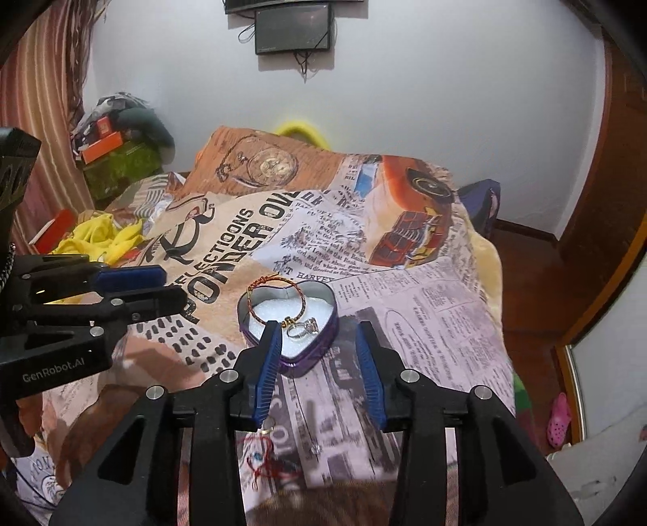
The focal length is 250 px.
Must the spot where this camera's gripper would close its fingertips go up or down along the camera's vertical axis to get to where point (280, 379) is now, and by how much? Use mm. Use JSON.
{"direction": "down", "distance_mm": 66}

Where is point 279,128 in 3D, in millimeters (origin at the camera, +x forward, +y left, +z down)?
(1277, 207, -803)

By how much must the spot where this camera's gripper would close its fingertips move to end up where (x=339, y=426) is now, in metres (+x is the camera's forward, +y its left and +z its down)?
(0.045, -0.019, 0.093)

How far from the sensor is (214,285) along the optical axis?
28.7 centimetres

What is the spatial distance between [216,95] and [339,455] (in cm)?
165.6

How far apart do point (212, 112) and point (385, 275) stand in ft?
4.941

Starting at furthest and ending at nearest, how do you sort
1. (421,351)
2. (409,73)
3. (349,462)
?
(409,73), (421,351), (349,462)

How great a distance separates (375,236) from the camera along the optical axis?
372mm

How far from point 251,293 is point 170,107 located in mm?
1683

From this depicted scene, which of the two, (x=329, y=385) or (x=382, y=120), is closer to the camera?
(x=329, y=385)

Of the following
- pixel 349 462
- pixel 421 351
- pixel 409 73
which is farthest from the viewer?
pixel 409 73

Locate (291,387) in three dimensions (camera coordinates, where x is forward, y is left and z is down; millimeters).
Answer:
(205, 22, 107)

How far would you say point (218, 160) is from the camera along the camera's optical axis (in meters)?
0.602

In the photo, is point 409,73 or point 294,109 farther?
point 294,109

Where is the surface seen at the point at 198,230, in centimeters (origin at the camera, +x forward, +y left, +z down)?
(35.1, 17.9, -5.7)

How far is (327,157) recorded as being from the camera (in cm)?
76.0

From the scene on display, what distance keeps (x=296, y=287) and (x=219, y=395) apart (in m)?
0.194

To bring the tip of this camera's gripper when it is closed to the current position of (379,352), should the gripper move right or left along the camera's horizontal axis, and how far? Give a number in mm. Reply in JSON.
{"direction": "right", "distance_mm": 24}

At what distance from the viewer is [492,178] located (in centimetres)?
120.8

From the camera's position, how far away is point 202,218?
0.365 meters

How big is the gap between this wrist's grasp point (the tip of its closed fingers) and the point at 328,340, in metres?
0.111

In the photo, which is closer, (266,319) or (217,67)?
(266,319)

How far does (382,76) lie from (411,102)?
20.3cm

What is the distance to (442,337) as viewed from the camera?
0.786 feet

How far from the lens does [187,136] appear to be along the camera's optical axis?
4.418 feet

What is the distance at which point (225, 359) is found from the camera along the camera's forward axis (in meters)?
0.227

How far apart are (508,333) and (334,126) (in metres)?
1.382
